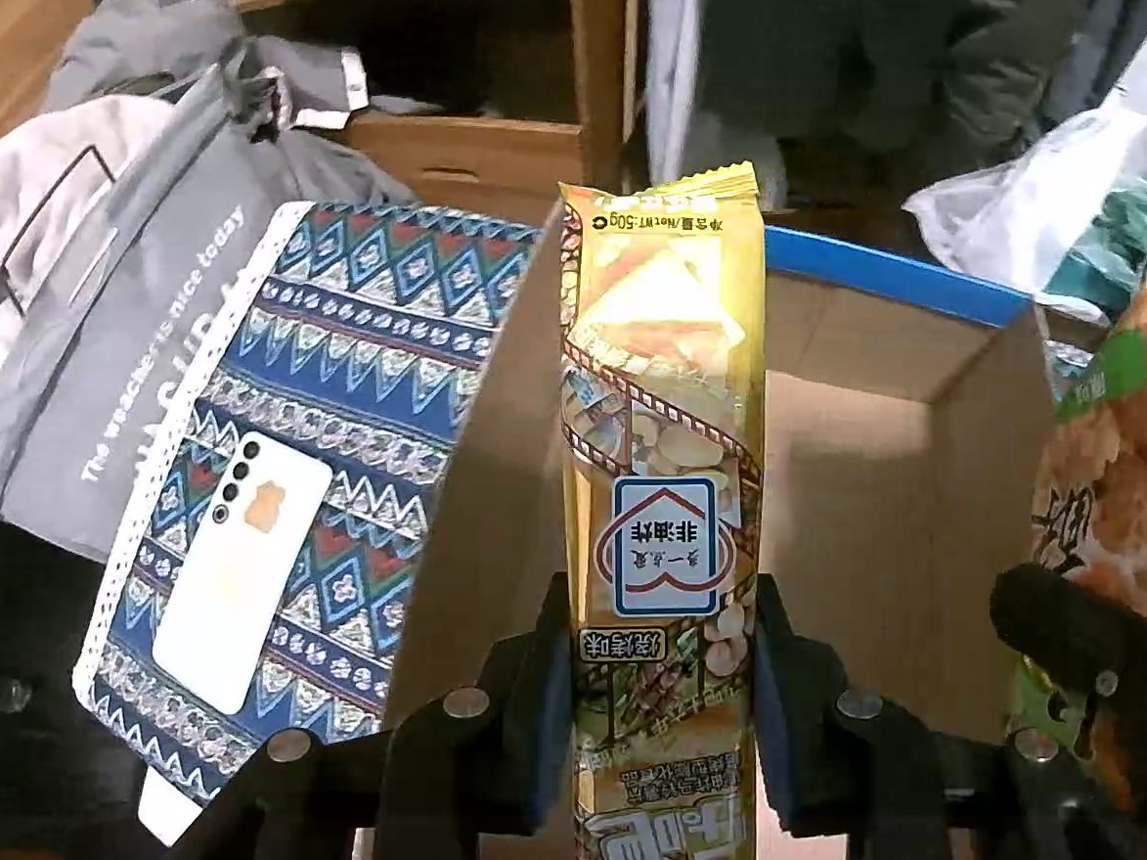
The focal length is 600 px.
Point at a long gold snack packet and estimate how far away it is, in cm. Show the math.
Location: (661, 460)
Endpoints: (565, 607), (755, 607)
Apparent span = 755 - 565 = 190 px
Physical span ≈ 3.2 cm
Distance = focal length · physical span / apparent span = 600 · 3.2 / 190 = 10.1 cm
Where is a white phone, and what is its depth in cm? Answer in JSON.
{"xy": [240, 558], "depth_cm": 27.5}
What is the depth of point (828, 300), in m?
0.269
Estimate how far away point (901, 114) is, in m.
0.440
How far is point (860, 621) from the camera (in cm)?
27.9
